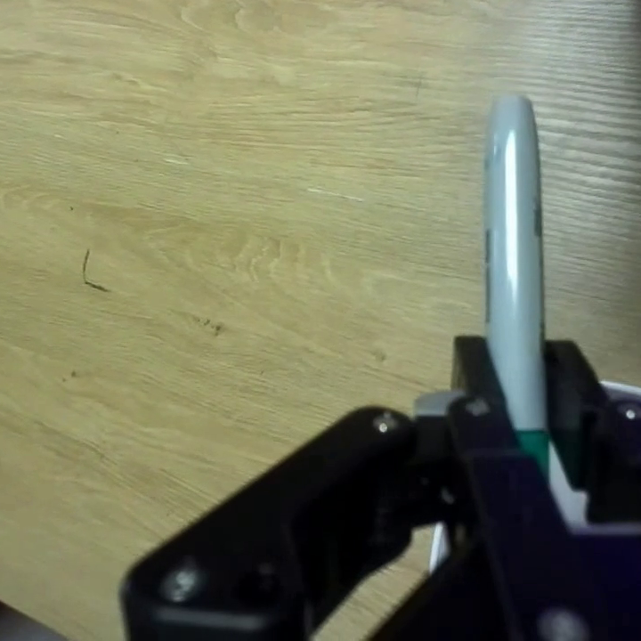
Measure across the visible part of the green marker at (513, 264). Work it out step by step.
Physical span ≈ 1.4 cm
Endpoints: (485, 265), (542, 264)
Apparent span = √((542 − 485)² + (265 − 264)²) = 57 px
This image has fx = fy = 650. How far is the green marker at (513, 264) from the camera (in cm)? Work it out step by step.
Depth = focal length × physical span ÷ apparent span = 650 × 1.4 ÷ 57 = 16.0 cm
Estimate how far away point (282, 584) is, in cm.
8.5
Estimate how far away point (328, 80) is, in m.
0.436
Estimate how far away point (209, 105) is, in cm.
46.6
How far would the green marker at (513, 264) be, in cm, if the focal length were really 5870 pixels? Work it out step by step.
Depth = focal length × physical span ÷ apparent span = 5870 × 1.4 ÷ 57 = 144.2 cm
